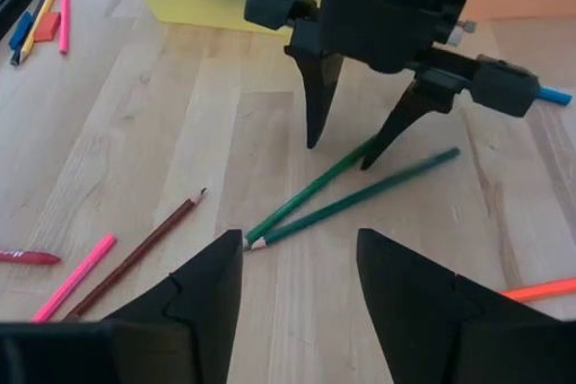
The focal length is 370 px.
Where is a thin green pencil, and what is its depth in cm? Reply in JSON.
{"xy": [415, 171], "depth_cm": 27.0}
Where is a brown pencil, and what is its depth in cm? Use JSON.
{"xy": [191, 202], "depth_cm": 26.8}
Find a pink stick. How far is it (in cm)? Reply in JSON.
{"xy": [45, 312], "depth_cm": 23.3}
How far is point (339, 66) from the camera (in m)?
0.27
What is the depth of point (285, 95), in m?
0.33
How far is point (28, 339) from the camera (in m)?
0.04
